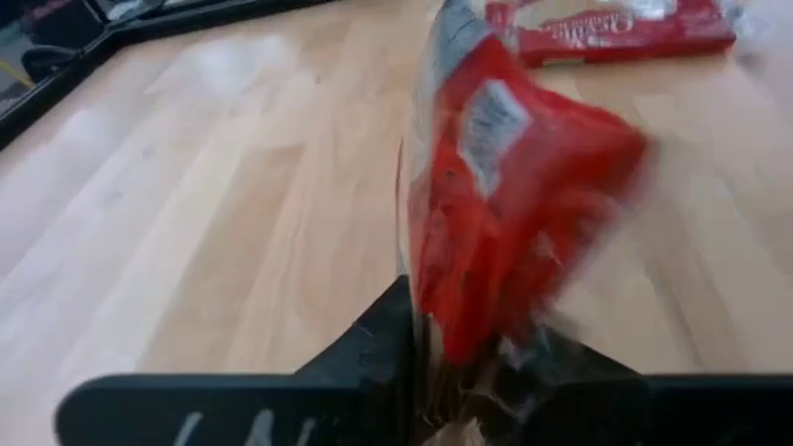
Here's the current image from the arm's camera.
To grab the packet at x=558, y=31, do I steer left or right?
right
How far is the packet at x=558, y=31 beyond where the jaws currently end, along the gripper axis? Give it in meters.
0.228
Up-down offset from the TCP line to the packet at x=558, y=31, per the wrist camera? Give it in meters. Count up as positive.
0.091
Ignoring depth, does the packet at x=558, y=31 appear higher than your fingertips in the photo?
yes
